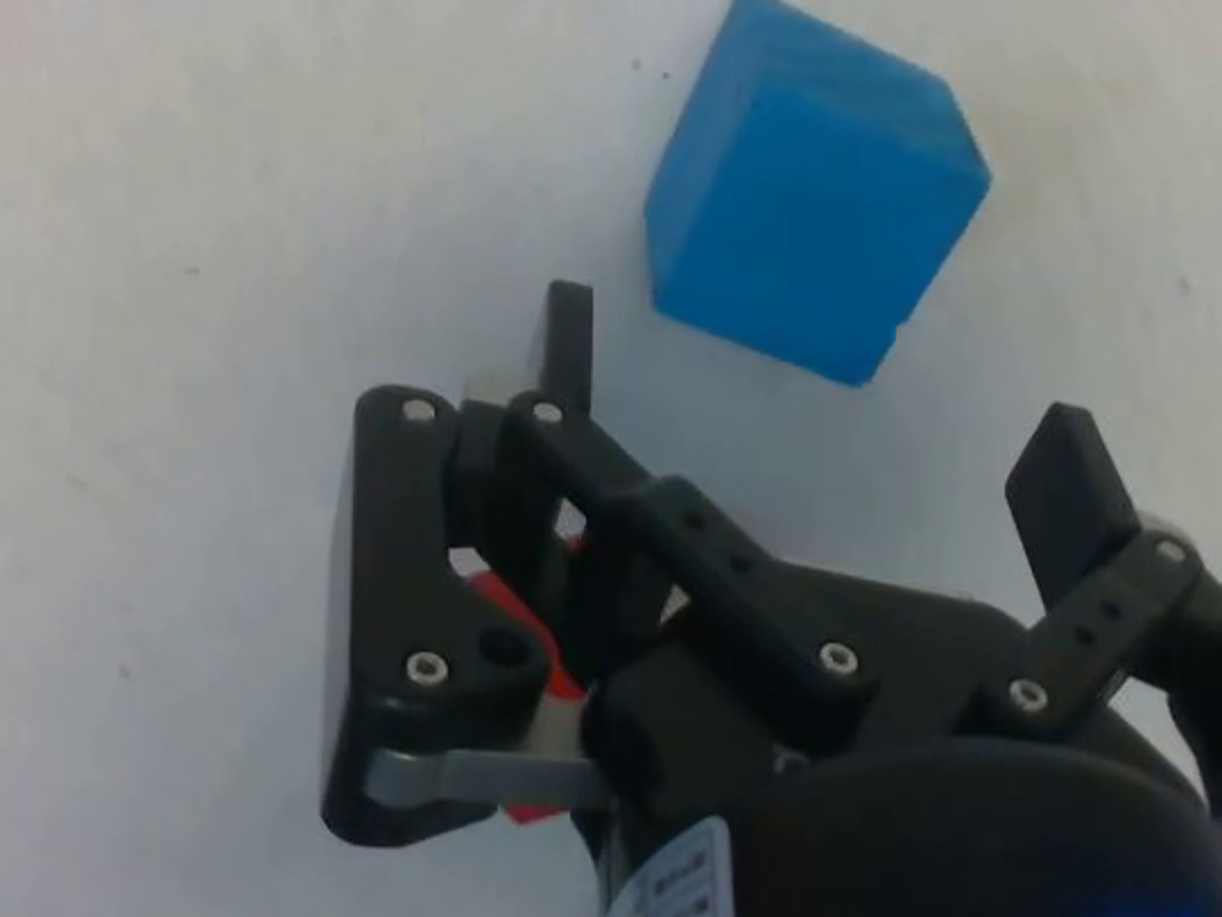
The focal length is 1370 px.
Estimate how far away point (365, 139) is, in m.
0.299
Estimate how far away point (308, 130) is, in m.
0.298
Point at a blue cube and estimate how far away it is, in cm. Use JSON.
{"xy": [813, 195], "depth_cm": 25.3}
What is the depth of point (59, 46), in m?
0.285
